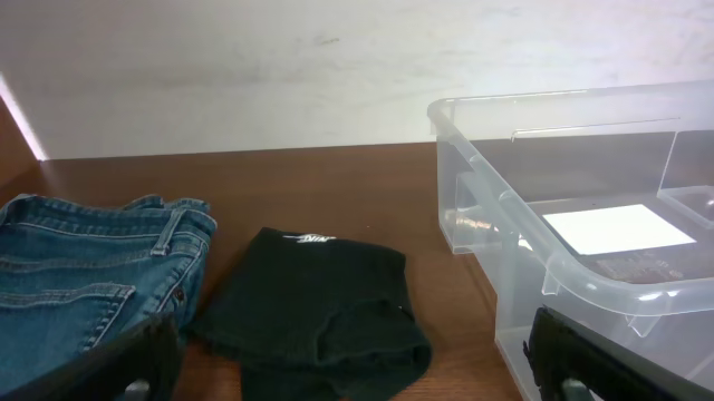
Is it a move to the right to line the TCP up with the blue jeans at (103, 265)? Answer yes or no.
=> no
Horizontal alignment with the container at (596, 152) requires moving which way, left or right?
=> right
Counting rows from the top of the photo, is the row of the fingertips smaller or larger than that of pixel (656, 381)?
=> smaller
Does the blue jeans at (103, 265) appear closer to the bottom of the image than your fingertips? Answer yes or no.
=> no
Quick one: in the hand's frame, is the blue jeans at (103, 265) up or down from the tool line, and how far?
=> down 12.5 centimeters
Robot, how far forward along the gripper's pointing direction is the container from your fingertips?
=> 32.7 centimeters
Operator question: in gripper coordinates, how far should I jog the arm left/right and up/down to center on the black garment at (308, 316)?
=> left 3.7 centimeters, down 12.5 centimeters
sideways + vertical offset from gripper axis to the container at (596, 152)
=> right 27.4 centimeters, down 5.9 centimeters
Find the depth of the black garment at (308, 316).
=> 27.2 centimeters
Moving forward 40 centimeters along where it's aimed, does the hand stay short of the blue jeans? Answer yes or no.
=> no
